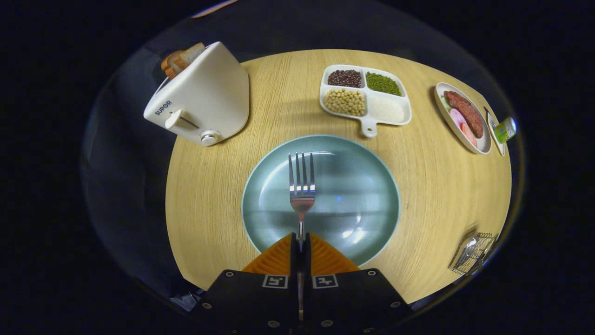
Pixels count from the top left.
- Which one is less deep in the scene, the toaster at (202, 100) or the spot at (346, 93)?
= toaster at (202, 100)
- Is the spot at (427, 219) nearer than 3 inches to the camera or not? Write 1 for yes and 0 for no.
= 0
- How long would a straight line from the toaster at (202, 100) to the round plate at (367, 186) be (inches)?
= 10.0
